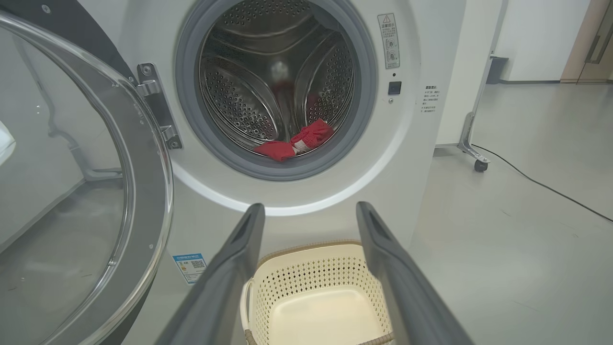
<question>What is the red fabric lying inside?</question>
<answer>The washing machine drum</answer>
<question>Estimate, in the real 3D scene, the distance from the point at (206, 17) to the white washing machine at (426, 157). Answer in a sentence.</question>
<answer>They're about 0.432 metres apart.</answer>
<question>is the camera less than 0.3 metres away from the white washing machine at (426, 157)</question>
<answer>No.</answer>
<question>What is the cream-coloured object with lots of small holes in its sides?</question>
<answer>It is a plastic laundry basket.</answer>
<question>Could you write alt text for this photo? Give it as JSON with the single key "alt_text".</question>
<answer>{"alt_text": "A robot gripper in front of an open front-loading washing machine with red fabric in the drum and a cream basket below."}</answer>
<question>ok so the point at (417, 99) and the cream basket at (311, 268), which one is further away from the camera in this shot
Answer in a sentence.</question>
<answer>The more distant is the cream basket at (311, 268).</answer>
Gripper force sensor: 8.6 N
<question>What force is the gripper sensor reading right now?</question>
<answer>The gripper force sensor reads 8.6 N.</answer>
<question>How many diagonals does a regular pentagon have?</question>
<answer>A regular pentagon has five diagonals.</answer>
